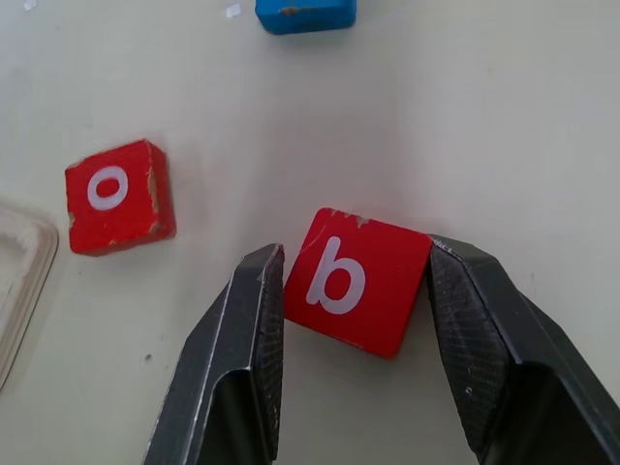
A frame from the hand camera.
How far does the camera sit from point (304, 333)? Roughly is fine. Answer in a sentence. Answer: The camera is separated from point (304, 333) by 10 cm.
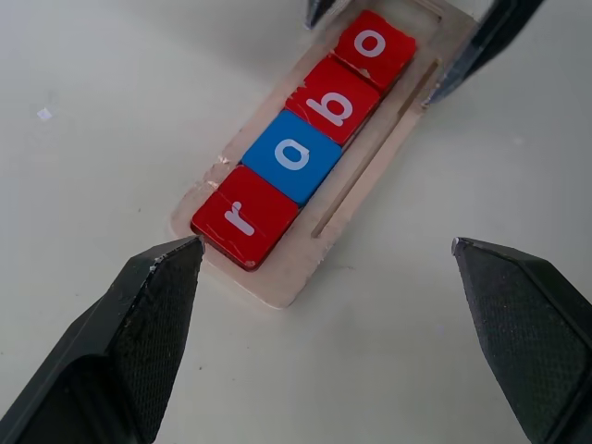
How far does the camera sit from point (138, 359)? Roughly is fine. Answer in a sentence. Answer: The camera is separated from point (138, 359) by 6 cm.
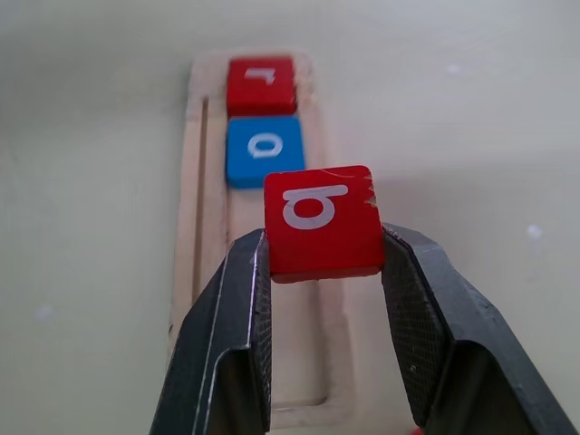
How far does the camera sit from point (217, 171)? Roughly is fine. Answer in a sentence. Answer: The camera is separated from point (217, 171) by 15 cm.
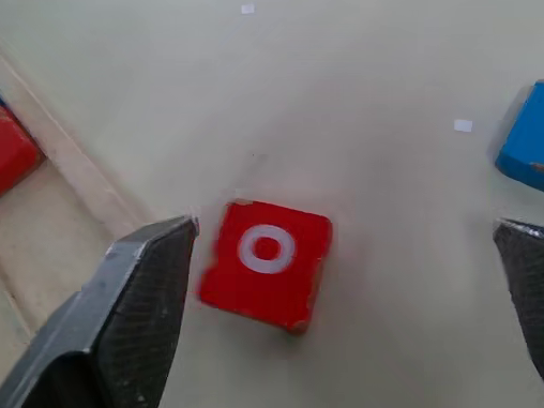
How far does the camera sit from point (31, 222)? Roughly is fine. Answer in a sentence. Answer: The camera is separated from point (31, 222) by 13 cm.
